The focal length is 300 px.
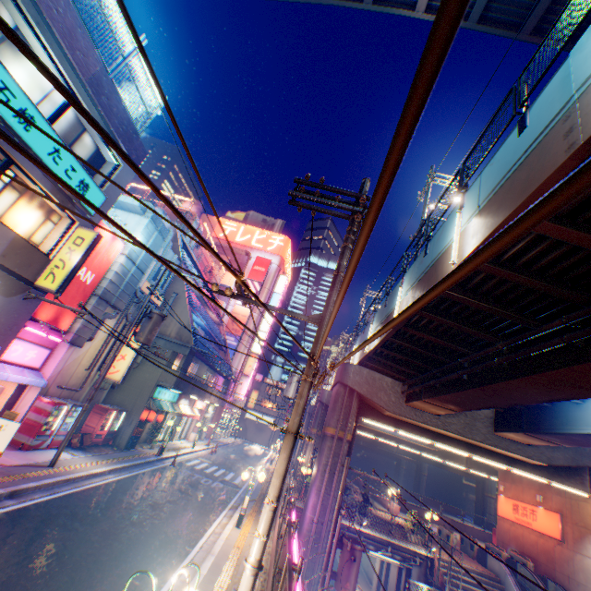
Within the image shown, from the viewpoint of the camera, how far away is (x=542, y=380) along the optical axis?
908 centimetres

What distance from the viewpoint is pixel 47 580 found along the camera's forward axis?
20.8 feet

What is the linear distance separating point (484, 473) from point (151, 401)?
3307 centimetres

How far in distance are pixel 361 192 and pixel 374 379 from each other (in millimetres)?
14952

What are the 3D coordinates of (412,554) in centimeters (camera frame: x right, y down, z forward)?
(777, 1723, 1966)

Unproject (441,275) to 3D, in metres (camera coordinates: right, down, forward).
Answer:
(4.35, -0.59, 8.77)

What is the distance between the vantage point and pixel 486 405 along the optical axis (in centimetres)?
1346

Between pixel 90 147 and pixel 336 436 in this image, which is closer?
pixel 90 147

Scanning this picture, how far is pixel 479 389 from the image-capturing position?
38.2 feet

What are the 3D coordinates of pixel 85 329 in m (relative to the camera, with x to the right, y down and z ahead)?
(-10.16, 1.63, 14.30)

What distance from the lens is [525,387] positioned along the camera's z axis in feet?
32.7

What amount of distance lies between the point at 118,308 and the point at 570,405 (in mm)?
22723

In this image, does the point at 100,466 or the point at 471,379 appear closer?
the point at 471,379

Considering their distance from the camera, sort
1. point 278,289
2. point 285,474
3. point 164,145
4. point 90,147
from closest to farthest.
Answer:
point 285,474, point 90,147, point 278,289, point 164,145

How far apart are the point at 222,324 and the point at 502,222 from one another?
1436 inches

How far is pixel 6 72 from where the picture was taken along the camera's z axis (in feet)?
24.3

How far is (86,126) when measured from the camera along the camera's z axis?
10.6 m

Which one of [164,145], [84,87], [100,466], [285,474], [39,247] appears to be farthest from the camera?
[164,145]

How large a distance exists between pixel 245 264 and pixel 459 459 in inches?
1445

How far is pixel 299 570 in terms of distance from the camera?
506cm

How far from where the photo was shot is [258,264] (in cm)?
4762

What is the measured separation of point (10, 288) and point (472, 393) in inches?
676

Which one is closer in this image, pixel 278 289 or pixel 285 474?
pixel 285 474
